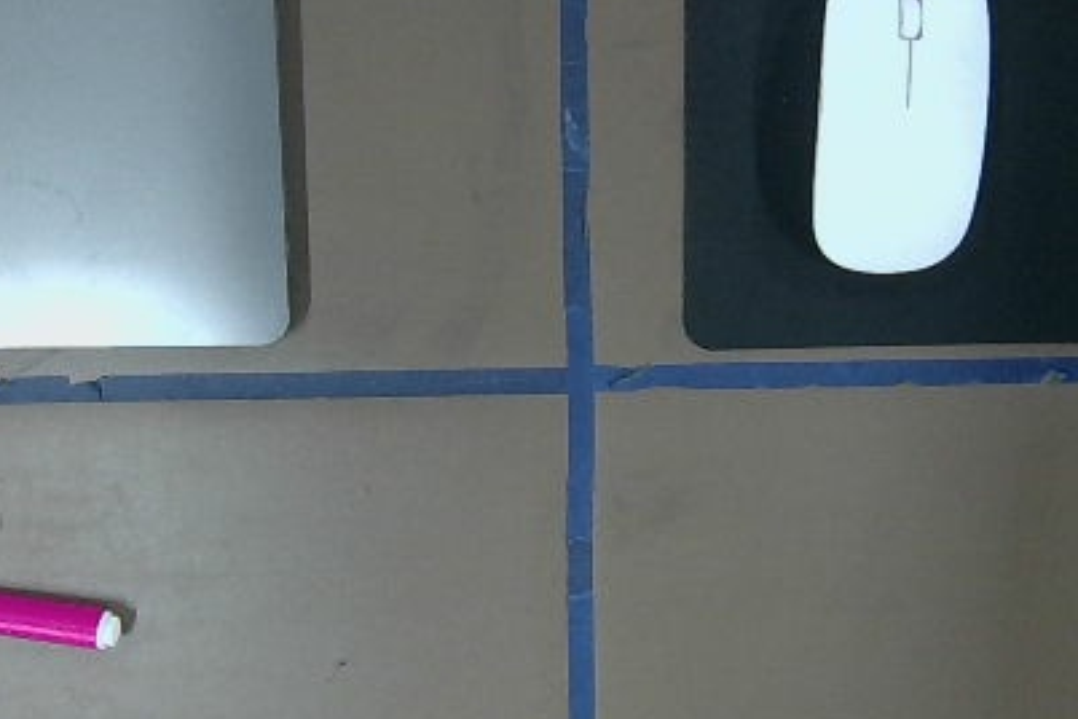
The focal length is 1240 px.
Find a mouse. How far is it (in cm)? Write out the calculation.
Position in the image: (905, 71)
Endpoints: (819, 102), (988, 113)
Size in pixels = √((988 − 819)² + (113 − 102)²) = 169 px
Real size ≈ 5.8 cm
Distance = focal length × real size ÷ size in pixels = 1240 × 5.8 ÷ 169 = 42.6 cm
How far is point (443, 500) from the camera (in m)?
0.473
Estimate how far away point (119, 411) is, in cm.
46.6
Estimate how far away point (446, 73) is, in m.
0.444
